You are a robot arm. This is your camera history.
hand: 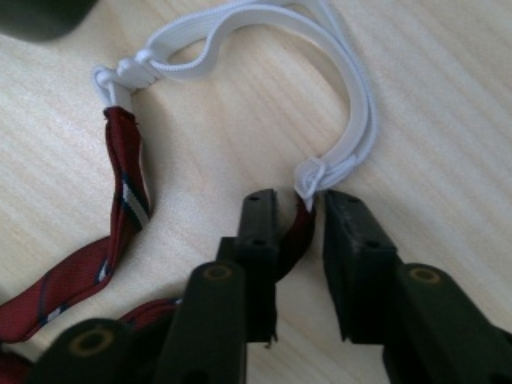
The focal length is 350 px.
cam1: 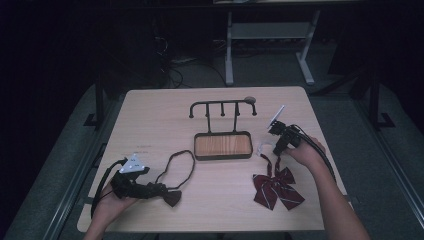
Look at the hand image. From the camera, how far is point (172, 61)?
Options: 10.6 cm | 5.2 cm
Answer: 10.6 cm
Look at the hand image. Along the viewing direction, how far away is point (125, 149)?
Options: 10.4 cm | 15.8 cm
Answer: 10.4 cm
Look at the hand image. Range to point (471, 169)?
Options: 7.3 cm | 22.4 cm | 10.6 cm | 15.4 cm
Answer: 10.6 cm
